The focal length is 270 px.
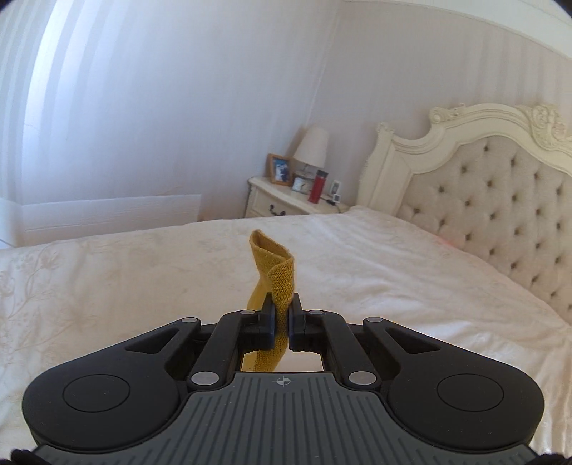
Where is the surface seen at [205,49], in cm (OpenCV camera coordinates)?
(-35.6, -88.4, 97.0)

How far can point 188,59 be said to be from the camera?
0.948m

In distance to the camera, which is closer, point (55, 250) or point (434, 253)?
point (55, 250)

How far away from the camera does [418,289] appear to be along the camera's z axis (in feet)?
2.221

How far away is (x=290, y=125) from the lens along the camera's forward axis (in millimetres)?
1614

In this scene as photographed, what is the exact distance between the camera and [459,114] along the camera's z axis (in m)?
1.023

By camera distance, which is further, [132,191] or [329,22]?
[329,22]

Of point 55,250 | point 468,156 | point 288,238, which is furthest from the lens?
point 468,156

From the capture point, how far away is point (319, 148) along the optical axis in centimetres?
151.9

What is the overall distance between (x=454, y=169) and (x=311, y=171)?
81.4 centimetres

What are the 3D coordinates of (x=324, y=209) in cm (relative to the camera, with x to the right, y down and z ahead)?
(22.0, -15.6, 137.0)

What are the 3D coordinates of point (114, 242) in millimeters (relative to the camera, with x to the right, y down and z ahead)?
(-315, 6, 429)

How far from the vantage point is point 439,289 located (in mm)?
725

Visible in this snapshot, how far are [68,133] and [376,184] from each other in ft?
5.014

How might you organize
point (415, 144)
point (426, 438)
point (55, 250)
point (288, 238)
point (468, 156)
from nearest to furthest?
point (426, 438) < point (55, 250) < point (288, 238) < point (468, 156) < point (415, 144)

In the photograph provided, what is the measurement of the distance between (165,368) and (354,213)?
3.570ft

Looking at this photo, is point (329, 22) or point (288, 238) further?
point (329, 22)

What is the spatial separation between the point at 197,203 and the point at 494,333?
1402mm

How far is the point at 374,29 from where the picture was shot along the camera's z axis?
3.974 ft

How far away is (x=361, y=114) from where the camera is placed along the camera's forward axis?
1440mm

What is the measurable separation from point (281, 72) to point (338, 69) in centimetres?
41.3

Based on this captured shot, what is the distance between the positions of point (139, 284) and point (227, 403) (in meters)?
0.409

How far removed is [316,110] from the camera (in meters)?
1.635
